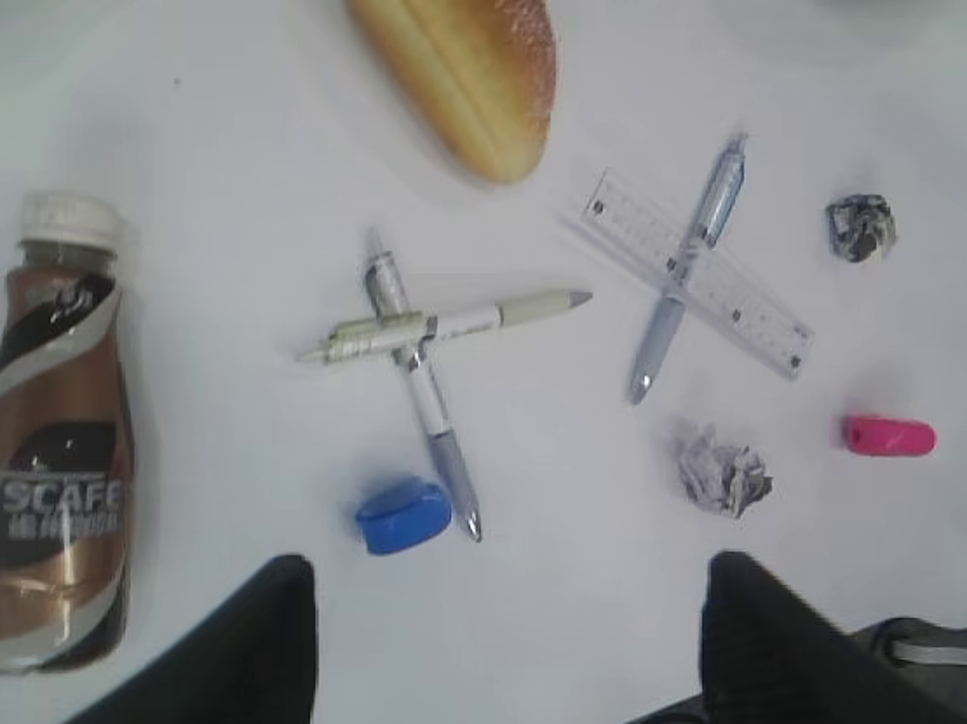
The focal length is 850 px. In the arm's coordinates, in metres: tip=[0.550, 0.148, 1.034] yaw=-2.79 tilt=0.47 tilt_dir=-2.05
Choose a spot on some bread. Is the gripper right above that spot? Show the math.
Bread: at (473, 61)
Spot straight below the gripper: (284, 426)
Offset right in the image ≈ 0.066 m
Offset up in the image ≈ 0.147 m
Image right, in the arm's axes = (cos(yaw), sin(yaw)) = (cos(-2.79), sin(-2.79)) = (-0.939, -0.344)
Image up, in the arm's axes = (-sin(yaw), cos(yaw)) = (0.344, -0.939)
Move = offset right · image right + offset up · image up = 0.066 · (-0.939, -0.344) + 0.147 · (0.344, -0.939) = (-0.011, -0.161) m
Goal = tip + move = (0.550, 0.148) + (-0.011, -0.161) = (0.539, -0.013) m
Distance to move = √((-0.011)² + (-0.161)²) = 0.161 m
Lined up (within 0.02 m)? 0.161 ≥ 0.02, so no
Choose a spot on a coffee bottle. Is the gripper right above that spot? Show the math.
Coffee bottle: at (47, 460)
Spot straight below the gripper: (284, 426)
Offset right in the image ≈ -0.085 m
Offset up in the image ≈ -0.004 m
Image right, in the arm's axes = (cos(yaw), sin(yaw)) = (cos(-2.79), sin(-2.79)) = (-0.939, -0.344)
Image up, in the arm's axes = (-sin(yaw), cos(yaw)) = (0.344, -0.939)
Move = offset right · image right + offset up · image up = -0.085 · (-0.939, -0.344) + (-0.004) · (0.344, -0.939) = (0.078, 0.033) m
Goal = tip + move = (0.550, 0.148) + (0.078, 0.033) = (0.628, 0.181) m
Distance to move = √(0.078² + 0.033²) = 0.085 m
Lined up (within 0.02 m)? 0.085 ≥ 0.02, so no
